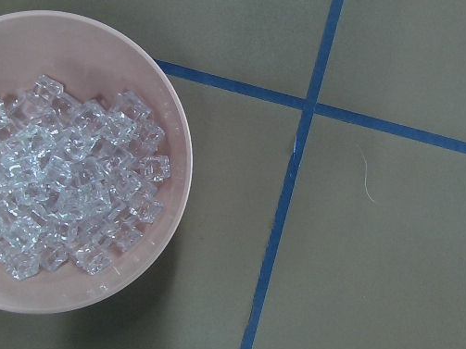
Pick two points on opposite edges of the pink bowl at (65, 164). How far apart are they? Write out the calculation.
Real size ≈ 19.8 cm
Opposite edges: (65, 13), (65, 310)
Apparent size = 310 − 13 = 297 px
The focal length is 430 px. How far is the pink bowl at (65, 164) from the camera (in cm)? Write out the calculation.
Distance from the camera = focal length × real size ÷ apparent size = 430 × 19.8 ÷ 297 = 28.7 cm
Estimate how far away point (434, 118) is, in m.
0.39
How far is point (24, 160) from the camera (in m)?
0.33
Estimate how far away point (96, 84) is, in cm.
35.0
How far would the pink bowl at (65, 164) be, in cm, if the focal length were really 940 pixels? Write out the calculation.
Distance from the camera = focal length × real size ÷ apparent size = 940 × 19.8 ÷ 297 = 62.7 cm
